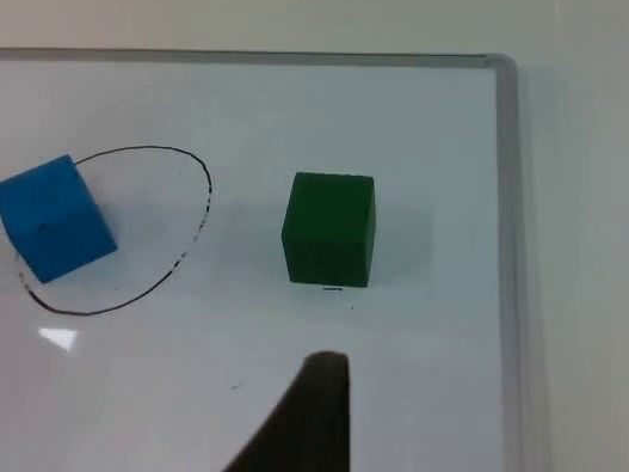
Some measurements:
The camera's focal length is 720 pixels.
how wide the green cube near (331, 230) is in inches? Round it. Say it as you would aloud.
Two inches.

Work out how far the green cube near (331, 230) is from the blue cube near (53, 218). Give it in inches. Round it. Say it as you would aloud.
Six inches.

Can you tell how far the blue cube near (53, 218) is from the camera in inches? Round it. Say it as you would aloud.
Seventeen inches.

